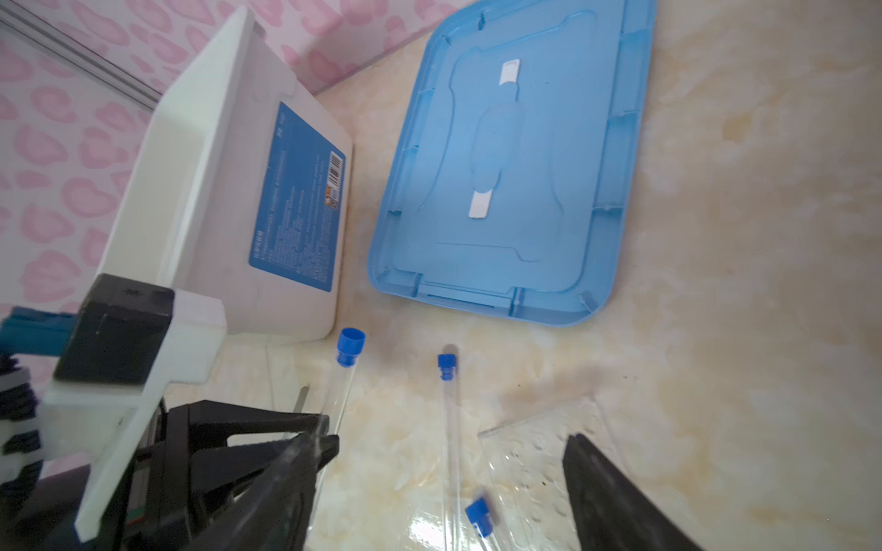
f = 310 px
Suppose another picture is butted against this photo's right edge. Is the white bin seen at x=231, y=216 nearer that shared border than the opposite edge?
Answer: No.
Which image direction, left or right, takes a centred tool away from the white bin seen at x=231, y=216?
Answer: Right.
